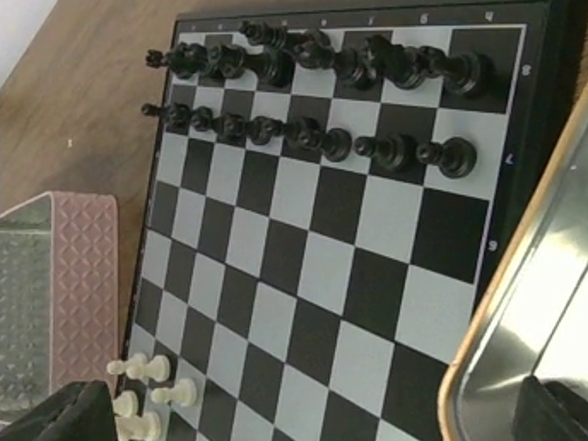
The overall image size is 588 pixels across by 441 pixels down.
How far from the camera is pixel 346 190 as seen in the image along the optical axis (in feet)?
0.982

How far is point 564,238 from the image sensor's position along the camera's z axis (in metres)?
0.199

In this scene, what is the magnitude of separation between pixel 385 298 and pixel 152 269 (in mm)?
202

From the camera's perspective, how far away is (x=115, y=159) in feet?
1.735

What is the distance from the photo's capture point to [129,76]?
1.709 ft

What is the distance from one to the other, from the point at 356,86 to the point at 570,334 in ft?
0.446

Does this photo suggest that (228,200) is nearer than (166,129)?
Yes

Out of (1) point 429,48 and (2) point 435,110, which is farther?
(2) point 435,110

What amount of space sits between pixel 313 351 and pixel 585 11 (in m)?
0.182

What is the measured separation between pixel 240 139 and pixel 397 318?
0.145m

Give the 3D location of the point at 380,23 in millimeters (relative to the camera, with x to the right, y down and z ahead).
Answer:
(38, -87, 288)

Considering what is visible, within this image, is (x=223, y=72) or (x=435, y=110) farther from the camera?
(x=223, y=72)

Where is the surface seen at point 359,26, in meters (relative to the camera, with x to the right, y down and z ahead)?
(0.030, -0.088, 0.298)

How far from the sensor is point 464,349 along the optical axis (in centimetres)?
20.2

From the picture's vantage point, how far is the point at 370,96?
0.955 ft

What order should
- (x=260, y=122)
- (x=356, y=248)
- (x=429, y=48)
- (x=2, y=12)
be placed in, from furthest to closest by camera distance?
(x=2, y=12) → (x=260, y=122) → (x=356, y=248) → (x=429, y=48)

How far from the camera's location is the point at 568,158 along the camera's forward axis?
0.585 ft

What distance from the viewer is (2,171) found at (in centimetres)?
76.2

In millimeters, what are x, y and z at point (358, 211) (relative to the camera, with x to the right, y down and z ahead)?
(28, -4, 293)

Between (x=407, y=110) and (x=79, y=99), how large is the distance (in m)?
0.408

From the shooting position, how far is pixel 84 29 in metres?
0.603

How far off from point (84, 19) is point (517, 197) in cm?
49.3

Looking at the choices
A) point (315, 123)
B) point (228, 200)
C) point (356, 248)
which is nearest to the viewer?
point (356, 248)
